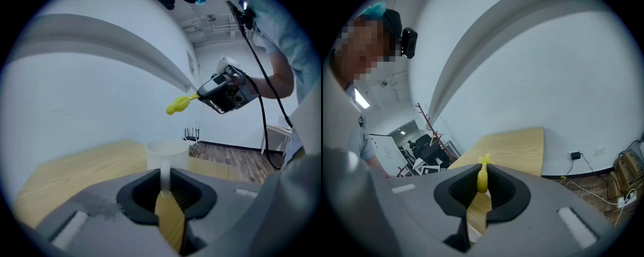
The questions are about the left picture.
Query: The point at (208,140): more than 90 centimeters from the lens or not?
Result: Yes
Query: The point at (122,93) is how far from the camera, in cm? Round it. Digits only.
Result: 47
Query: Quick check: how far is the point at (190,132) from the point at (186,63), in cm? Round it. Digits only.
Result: 139
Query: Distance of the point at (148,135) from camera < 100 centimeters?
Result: Yes
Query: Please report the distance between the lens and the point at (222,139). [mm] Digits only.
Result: 1682
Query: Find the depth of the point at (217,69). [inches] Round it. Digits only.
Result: 7
